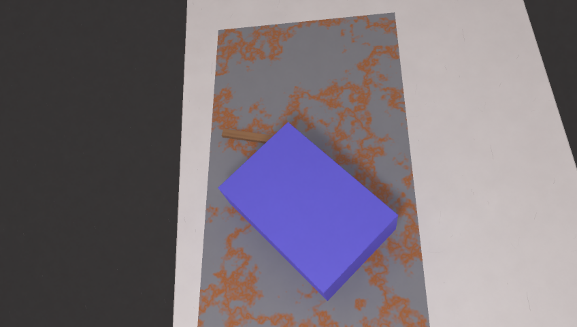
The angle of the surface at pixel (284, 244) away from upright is 90°.
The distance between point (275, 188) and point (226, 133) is 15.6 centimetres.
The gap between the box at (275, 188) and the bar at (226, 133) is 0.5 centimetres.
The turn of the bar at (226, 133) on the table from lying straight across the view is 13°.
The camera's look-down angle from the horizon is 65°.
